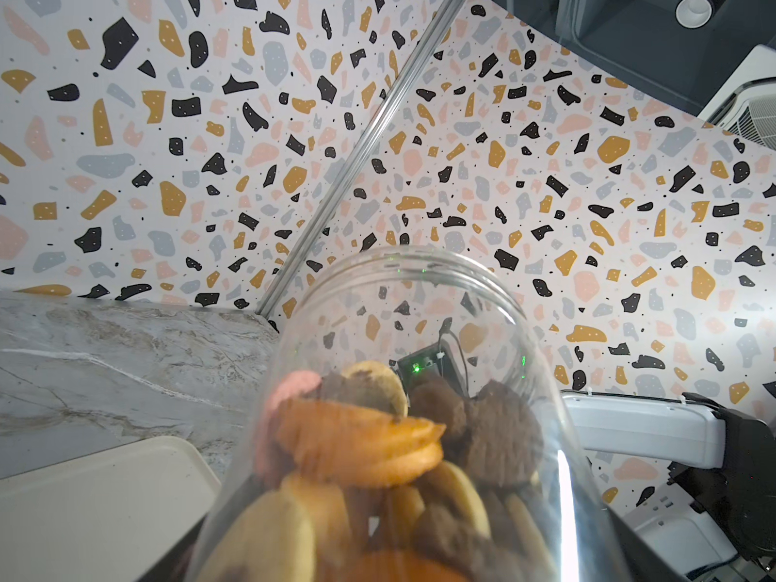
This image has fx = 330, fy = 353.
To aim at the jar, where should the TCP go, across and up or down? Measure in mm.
left 1 mm, then up 36 mm
